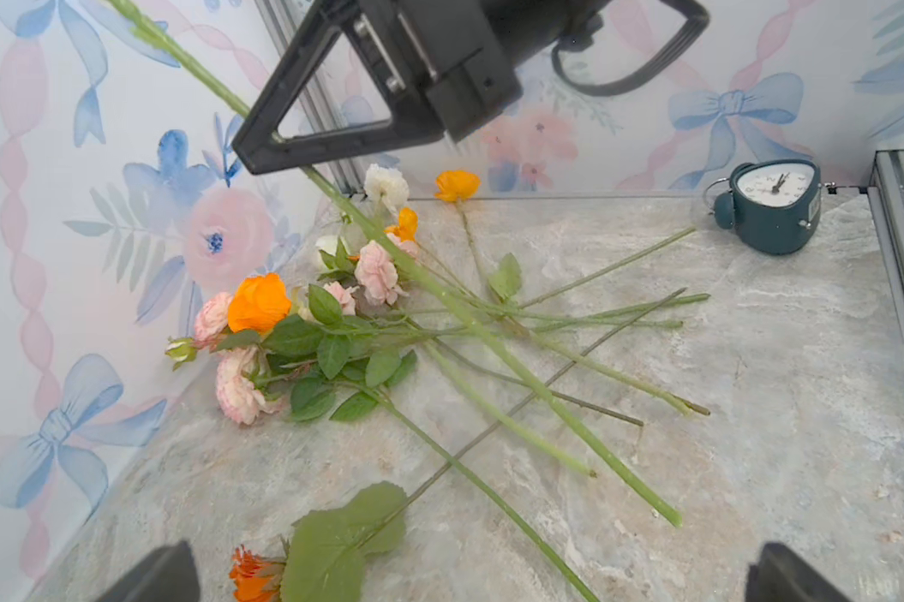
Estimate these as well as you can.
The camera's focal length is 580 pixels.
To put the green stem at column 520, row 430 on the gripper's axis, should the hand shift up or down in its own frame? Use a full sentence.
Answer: To aim directly at the green stem at column 520, row 430, the end effector must shift, in its own frame, down.
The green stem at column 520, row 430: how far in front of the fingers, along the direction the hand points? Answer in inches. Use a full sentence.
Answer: For the fingertips to be even with the green stem at column 520, row 430, the arm must advance 12.1 in.
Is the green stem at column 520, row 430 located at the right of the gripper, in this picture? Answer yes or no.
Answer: Yes.
